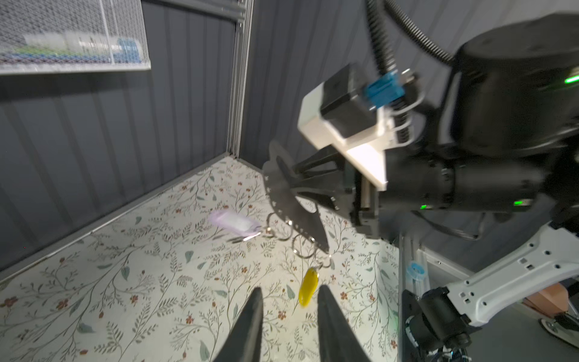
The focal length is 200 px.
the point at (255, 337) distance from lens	0.07 m.
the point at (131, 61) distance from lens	0.33 m.
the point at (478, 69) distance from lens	0.12 m.
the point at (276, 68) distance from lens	0.67 m.
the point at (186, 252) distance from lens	0.49 m.
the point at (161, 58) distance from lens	0.48 m.
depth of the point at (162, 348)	0.35 m.
